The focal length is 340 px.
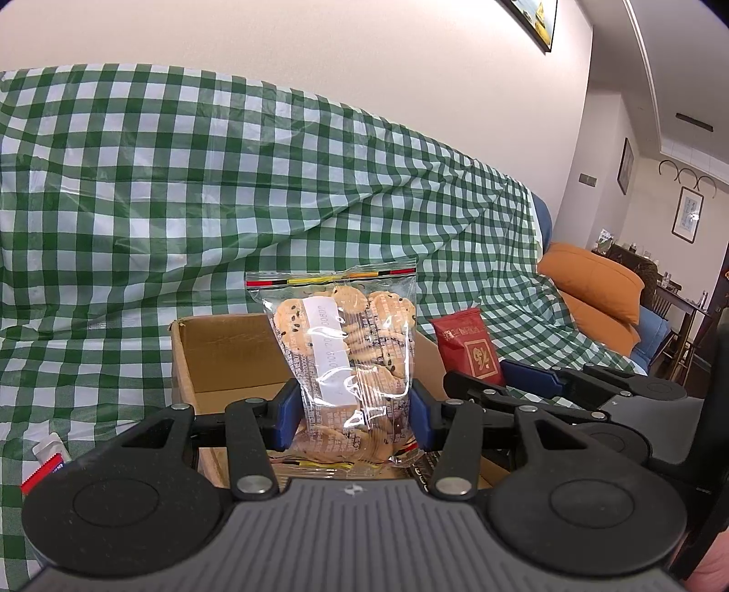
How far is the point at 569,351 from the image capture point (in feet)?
2.73

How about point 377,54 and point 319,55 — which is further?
point 377,54

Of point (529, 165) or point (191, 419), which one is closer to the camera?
point (191, 419)

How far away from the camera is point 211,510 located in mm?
49

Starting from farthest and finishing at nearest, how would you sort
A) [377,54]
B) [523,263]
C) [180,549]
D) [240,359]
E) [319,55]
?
[523,263] → [377,54] → [319,55] → [240,359] → [180,549]

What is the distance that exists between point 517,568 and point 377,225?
0.73 metres

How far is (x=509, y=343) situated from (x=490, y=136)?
0.80m

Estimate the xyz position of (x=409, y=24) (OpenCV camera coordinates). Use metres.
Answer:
(0.157, -0.817, 0.729)

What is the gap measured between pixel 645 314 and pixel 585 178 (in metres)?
2.03

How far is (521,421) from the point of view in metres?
0.08

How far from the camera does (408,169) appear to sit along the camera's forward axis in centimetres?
75.6

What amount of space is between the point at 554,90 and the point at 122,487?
1998 mm

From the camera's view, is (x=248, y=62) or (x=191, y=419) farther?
(x=248, y=62)

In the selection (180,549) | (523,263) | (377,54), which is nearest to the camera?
(180,549)

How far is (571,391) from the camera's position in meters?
0.18

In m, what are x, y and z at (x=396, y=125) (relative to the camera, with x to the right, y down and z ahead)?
(0.097, -0.434, 0.734)

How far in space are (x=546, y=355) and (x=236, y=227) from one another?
799mm

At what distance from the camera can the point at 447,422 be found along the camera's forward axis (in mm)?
97

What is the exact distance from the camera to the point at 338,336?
0.15m

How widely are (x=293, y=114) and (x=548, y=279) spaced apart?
3.479ft

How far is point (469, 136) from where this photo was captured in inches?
40.48

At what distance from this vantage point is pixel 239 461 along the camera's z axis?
0.07 metres

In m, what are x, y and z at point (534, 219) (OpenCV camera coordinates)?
(0.730, -0.348, 1.222)
